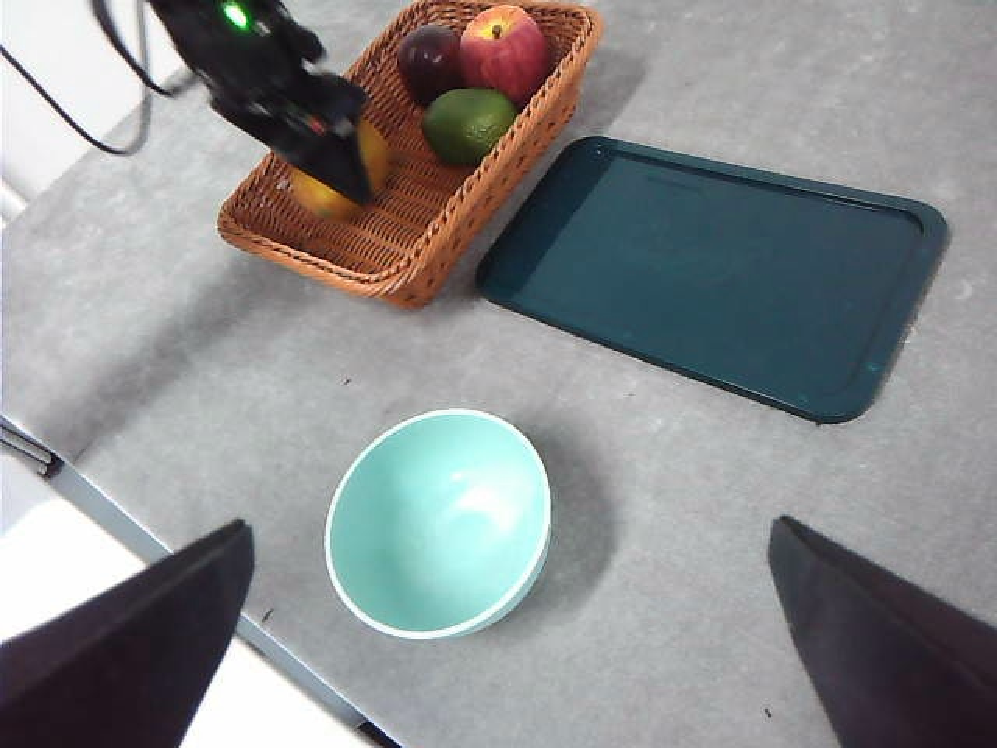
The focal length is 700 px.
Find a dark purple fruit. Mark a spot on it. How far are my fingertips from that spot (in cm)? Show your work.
Where the fingertips would meet: pixel (516, 540), depth ≈ 12.3 cm
Dark purple fruit: pixel (429, 64), depth ≈ 55.3 cm
Forward = object depth - fingertip depth = 55.3 - 12.3 = 43.0 cm
Right of the fingertips ≈ -6.5 cm
Down from the fingertips ≈ -27.1 cm
Distance = √(forward² + right² + down²) = √(43.0² + (-6.5)² + (-27.1)²) = 51.2 cm
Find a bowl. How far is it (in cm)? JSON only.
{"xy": [438, 522], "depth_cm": 41.1}
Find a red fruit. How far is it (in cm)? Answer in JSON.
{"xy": [502, 50], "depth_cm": 51.7}
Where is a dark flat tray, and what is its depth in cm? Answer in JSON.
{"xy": [718, 271], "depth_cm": 44.8}
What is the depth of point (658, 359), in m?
0.42
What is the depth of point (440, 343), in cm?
48.6
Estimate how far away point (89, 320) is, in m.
0.60
